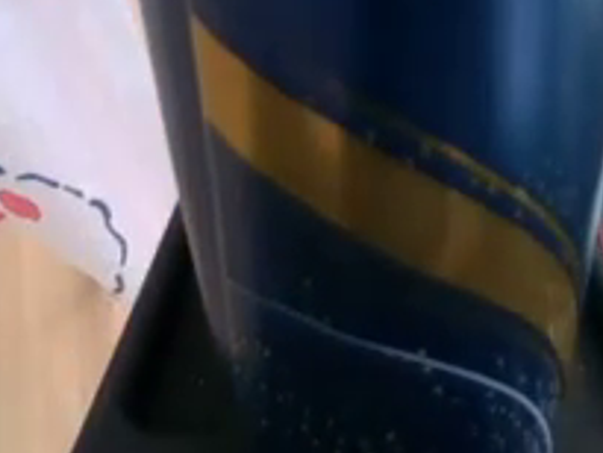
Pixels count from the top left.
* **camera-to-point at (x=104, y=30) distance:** 18.0 centimeters.
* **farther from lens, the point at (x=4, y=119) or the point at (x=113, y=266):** The point at (x=113, y=266).
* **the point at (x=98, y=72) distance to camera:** 18.4 centimeters.
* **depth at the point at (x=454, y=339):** 6.1 centimeters.
